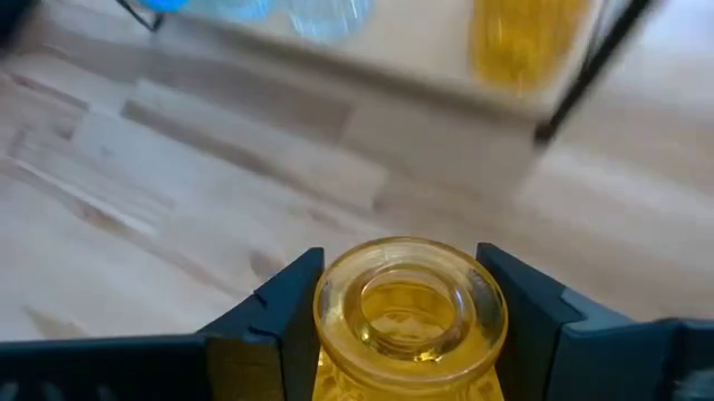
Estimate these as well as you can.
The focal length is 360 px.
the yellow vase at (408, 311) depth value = 0.086 meters
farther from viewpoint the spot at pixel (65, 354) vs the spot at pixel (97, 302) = The spot at pixel (97, 302)
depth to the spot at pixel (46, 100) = 0.386 meters
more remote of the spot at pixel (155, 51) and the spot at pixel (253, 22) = The spot at pixel (155, 51)
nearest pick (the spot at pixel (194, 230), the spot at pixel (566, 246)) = The spot at pixel (566, 246)
